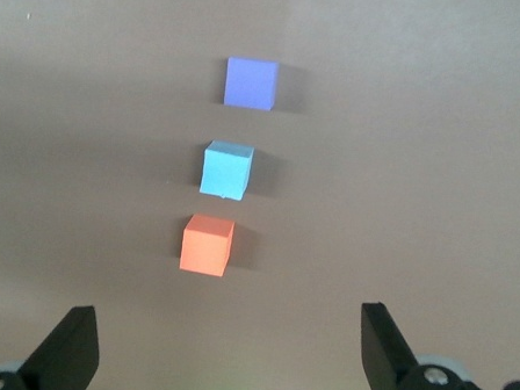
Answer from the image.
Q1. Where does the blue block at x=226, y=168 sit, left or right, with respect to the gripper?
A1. left

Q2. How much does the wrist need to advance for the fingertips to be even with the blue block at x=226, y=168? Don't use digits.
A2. forty-three centimetres

